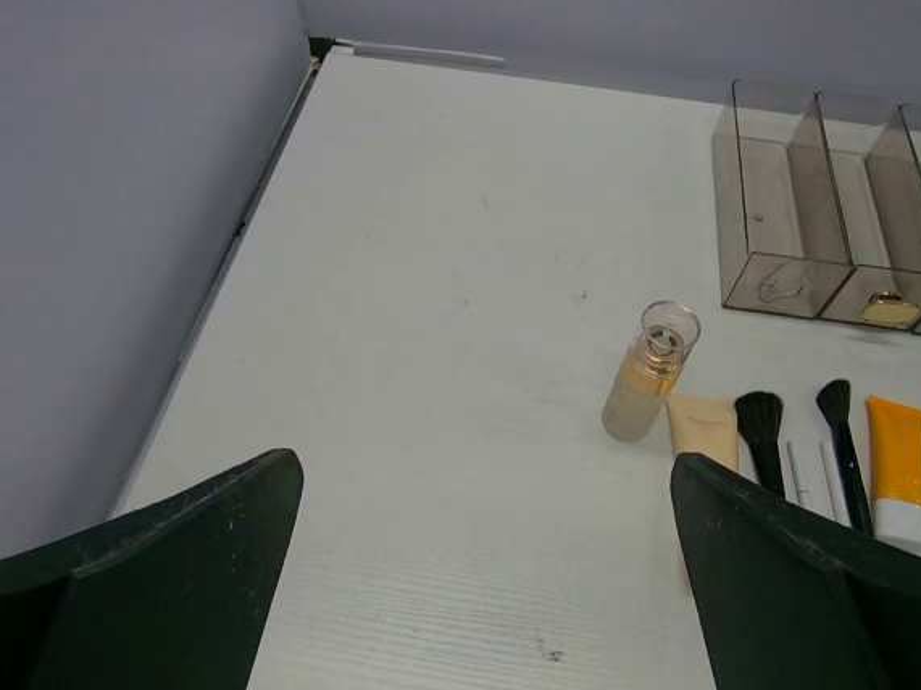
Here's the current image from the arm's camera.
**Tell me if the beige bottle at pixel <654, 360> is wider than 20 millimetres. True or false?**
true

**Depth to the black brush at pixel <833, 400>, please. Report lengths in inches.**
It's roughly 18.2 inches from the lens.

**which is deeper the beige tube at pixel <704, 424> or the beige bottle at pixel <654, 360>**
The beige tube is the more distant one.

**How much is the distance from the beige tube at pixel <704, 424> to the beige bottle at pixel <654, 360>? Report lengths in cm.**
Close to 10.0 centimetres.

